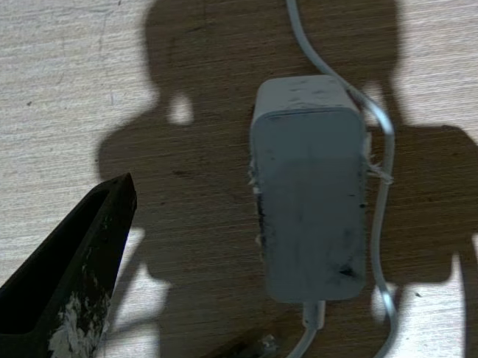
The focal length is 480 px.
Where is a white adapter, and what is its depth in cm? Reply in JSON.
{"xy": [307, 128], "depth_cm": 11.6}
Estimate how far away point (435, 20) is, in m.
0.172
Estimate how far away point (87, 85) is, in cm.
17.4
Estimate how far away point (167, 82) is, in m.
0.174
